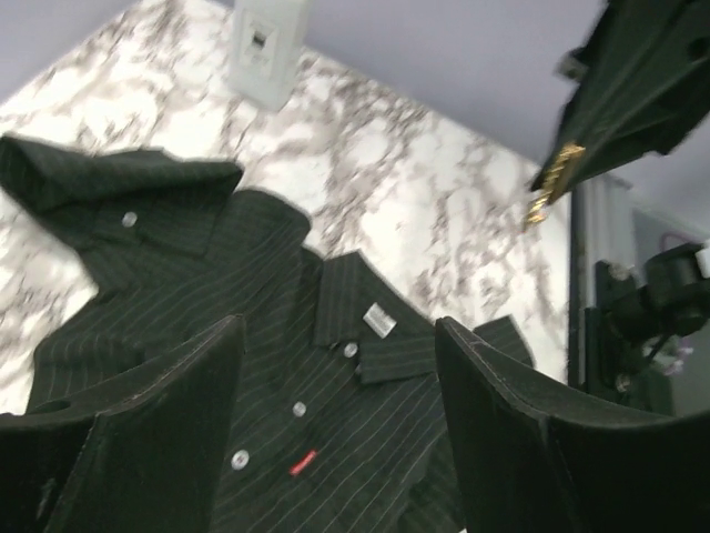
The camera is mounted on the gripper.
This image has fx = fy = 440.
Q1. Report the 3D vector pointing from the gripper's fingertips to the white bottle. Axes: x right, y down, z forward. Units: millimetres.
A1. (-91, -290, 329)

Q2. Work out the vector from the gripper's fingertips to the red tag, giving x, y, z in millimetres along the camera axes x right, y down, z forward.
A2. (-39, 128, 173)

